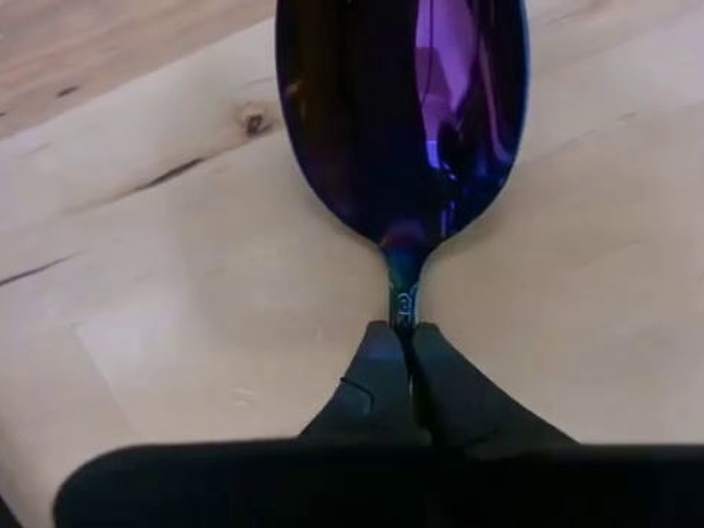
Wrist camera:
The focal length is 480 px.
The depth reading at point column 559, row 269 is 101 millimeters.
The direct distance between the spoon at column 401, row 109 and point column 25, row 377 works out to 116 millimeters.
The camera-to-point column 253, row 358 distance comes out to 116 millimeters.
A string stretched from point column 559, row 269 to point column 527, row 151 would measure 26 millimeters.
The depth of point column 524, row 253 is 100 millimeters.
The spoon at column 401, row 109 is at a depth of 87 millimeters.
